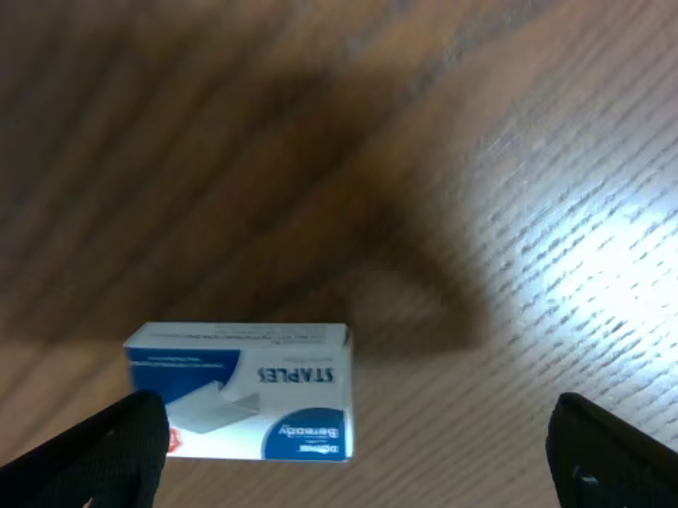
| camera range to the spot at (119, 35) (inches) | 4 |
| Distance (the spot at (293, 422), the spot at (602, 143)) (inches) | 4 |
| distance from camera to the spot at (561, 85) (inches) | 4 |
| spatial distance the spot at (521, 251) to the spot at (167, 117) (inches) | 3 |
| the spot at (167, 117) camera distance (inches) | 4 |
